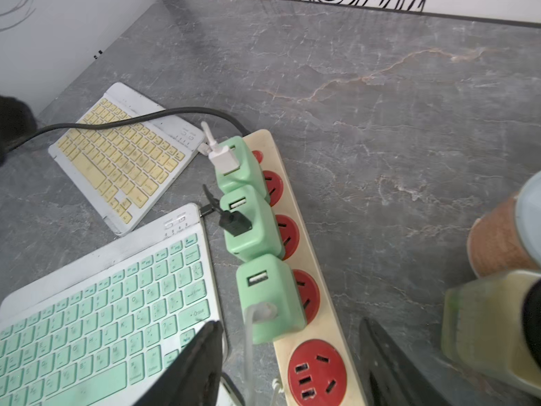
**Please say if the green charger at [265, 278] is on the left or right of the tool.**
Left

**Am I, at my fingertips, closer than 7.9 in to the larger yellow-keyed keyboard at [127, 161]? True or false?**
False

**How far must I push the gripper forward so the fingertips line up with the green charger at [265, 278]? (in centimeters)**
3.5 cm

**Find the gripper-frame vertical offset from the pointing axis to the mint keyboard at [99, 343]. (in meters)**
Down by 0.118 m

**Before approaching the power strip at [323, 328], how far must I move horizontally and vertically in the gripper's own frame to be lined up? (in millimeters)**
Right by 20 mm and down by 47 mm

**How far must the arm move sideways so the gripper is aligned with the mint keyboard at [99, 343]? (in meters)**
Left by 0.176 m

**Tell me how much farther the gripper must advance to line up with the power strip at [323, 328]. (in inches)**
1.4 in

